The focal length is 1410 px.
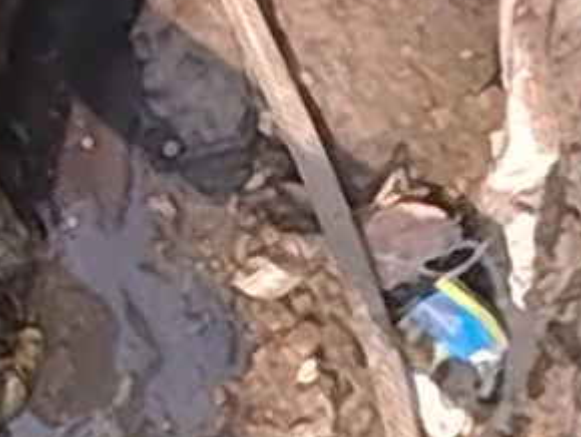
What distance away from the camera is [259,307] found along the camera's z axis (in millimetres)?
885

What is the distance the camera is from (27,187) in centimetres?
89.5

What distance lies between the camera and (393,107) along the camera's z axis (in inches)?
35.99

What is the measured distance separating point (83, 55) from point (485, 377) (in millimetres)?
325

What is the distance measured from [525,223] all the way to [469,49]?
9.60 inches

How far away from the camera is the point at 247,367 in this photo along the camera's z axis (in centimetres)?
88.8

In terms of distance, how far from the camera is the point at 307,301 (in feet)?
2.895

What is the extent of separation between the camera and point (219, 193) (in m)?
0.905

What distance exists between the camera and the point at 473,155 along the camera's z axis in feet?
2.980

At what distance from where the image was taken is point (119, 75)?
2.988 feet

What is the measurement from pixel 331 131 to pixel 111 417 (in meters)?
0.229

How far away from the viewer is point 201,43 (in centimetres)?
91.4

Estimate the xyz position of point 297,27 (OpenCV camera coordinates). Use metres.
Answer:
(0.005, -0.123, 0.910)

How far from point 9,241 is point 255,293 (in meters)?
0.158

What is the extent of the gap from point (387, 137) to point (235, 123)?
0.098 meters

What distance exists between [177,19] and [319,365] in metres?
0.242

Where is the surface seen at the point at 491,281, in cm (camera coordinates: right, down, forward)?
(11.9, 3.7, 86.4)

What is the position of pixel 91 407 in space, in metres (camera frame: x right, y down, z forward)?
(-0.124, 0.118, 0.883)
